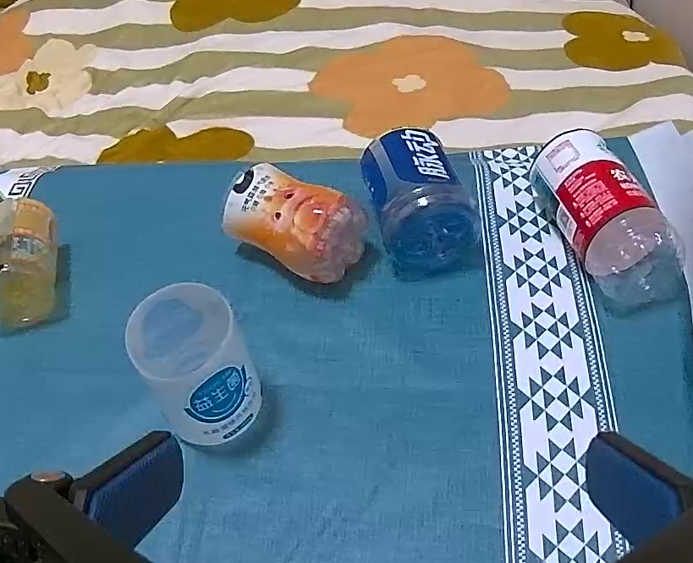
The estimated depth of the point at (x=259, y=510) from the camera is 319 millimeters.
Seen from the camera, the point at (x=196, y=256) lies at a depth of 447 millimeters.
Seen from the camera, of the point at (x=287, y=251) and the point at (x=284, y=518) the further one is the point at (x=287, y=251).
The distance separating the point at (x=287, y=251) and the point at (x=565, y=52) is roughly 757 millimeters.
